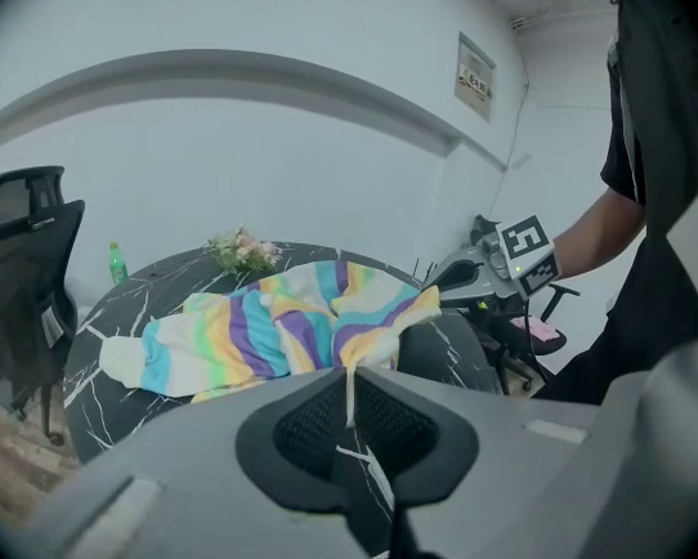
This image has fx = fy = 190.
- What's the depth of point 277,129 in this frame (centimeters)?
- 73 centimeters
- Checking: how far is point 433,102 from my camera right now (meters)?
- 0.78 meters
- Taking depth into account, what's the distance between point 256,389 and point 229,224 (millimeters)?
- 985 millimeters
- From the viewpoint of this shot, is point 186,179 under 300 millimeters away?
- No
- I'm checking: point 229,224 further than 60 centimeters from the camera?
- Yes
